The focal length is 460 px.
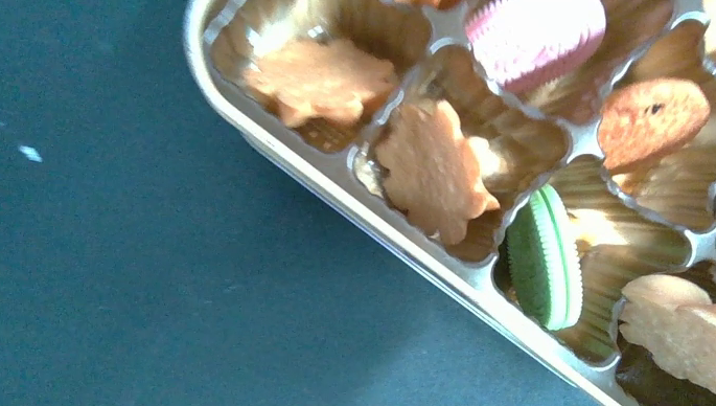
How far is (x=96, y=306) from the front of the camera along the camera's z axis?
154 millimetres

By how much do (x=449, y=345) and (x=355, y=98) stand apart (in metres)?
0.095

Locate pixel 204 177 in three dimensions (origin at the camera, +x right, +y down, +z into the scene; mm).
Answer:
(-52, -9, 156)

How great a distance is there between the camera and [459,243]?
0.120m

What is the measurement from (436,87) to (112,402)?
0.148m

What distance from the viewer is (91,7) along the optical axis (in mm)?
154

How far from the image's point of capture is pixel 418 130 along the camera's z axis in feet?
0.402

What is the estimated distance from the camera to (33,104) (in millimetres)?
153

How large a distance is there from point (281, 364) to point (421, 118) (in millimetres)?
97

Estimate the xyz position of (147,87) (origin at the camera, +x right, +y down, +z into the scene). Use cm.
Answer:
(-7.0, -3.9, 15.5)

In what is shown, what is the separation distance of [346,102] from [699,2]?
3.52 inches

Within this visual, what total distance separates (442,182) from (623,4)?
6.6 centimetres

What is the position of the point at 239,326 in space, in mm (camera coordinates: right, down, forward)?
(-41, 43, 157)

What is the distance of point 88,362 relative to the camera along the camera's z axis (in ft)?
0.504

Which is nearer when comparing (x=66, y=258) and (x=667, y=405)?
(x=667, y=405)

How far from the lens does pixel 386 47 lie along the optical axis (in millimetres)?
128

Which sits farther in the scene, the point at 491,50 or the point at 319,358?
the point at 319,358

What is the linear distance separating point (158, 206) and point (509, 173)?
114 mm

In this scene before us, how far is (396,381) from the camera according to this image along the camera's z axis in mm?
160

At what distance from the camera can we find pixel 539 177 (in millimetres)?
115
